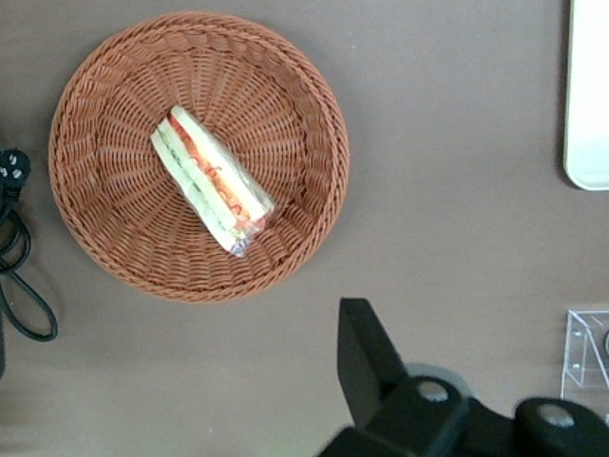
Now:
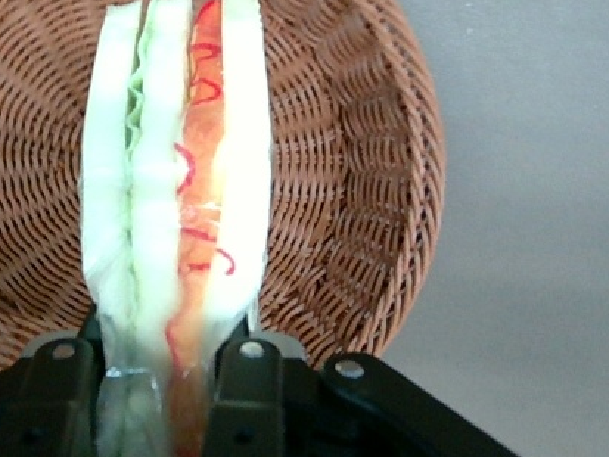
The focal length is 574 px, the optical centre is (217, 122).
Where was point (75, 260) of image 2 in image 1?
[177, 208]
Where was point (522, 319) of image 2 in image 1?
[417, 188]
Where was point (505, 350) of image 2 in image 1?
[411, 207]
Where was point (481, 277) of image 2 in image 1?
[390, 172]
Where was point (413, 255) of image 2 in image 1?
[339, 170]
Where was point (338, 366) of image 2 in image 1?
on the gripper
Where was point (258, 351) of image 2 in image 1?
on the gripper
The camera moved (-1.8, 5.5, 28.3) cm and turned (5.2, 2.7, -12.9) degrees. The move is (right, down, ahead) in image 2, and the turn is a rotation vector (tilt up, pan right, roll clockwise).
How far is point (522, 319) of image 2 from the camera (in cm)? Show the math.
Match in image 1: (417, 188)
Lens distortion: small
With the camera's turn undone = (417, 188) rotated by (-5.2, -2.7, 12.9) degrees = (365, 280)
Parallax in x = 365 − 522 = -157 px
Pixels from centre = 365 − 217 = 148 px
Depth = (focal length × move right − pixels from centre × move ahead) / parallax = (574 × (-1.8) − 148 × 28.3) / (-157) = (-1033.2 − 4188.4) / (-157) = -5221.6 / (-157) = 33.3 cm
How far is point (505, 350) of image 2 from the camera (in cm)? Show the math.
Match in image 1: (411, 207)
Lens distortion: small
With the camera's turn undone = (411, 207) rotated by (-5.2, -2.7, 12.9) degrees = (355, 298)
Parallax in x = 355 − 505 = -150 px
Pixels from centre = 355 − 217 = 138 px
Depth = (focal length × move right − pixels from centre × move ahead) / parallax = (574 × (-1.8) − 138 × 28.3) / (-150) = (-1033.2 − 3905.4) / (-150) = -4938.6 / (-150) = 32.9 cm
